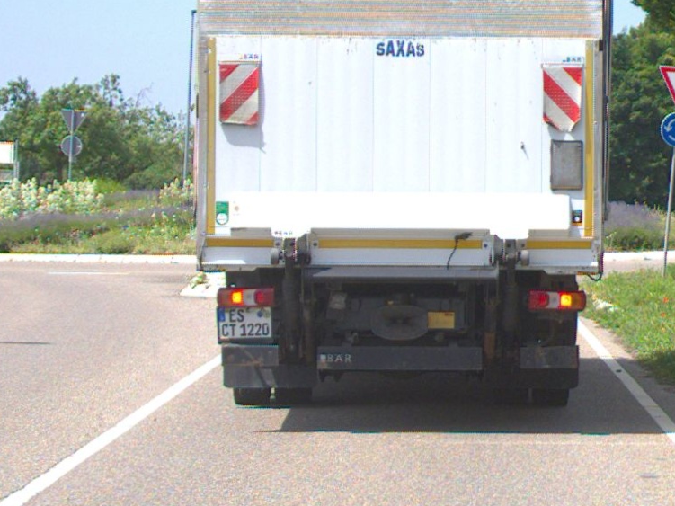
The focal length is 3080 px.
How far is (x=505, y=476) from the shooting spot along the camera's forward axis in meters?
16.7

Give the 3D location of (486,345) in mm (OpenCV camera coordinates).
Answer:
(1022, 630, 21037)

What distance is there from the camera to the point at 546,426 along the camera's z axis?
20.4 m

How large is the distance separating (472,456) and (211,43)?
2979mm

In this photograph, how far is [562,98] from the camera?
18657mm

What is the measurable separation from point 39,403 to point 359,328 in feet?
12.0

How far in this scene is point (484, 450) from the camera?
59.9 feet

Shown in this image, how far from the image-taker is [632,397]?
23091mm

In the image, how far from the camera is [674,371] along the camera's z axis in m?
26.3

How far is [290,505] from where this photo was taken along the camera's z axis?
1523cm

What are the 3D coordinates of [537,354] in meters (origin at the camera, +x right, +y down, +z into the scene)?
(1.24, 0.62, 19.06)

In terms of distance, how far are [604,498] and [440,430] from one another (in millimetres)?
4270

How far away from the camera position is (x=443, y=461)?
1758 centimetres

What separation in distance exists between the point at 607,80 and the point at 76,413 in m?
4.63

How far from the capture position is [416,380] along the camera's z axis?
21506 millimetres

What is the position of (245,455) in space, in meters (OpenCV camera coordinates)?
(-0.54, 1.18, 18.17)
